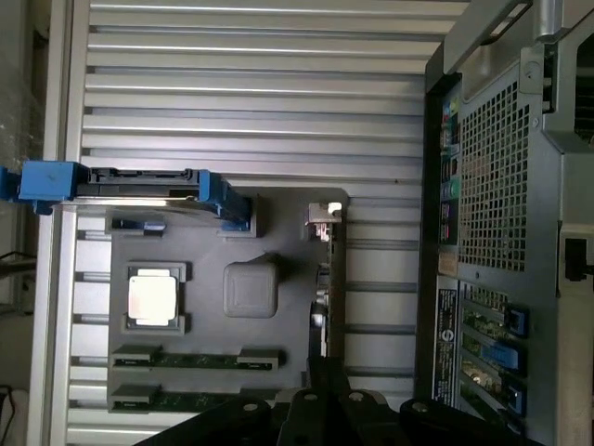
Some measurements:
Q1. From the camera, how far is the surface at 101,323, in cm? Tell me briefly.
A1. 34.2 cm from the camera.

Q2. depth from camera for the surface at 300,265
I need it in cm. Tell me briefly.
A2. Maybe 33.6 cm.

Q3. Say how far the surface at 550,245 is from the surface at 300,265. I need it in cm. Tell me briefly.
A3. 20.2 cm or so.

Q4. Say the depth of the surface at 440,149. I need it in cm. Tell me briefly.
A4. About 32.3 cm.

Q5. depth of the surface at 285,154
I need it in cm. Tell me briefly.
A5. The depth is 34.6 cm.

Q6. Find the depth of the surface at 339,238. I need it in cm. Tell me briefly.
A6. The camera is 33.0 cm from the surface at 339,238.

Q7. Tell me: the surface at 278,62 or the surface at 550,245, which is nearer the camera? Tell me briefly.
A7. That would be the surface at 550,245.

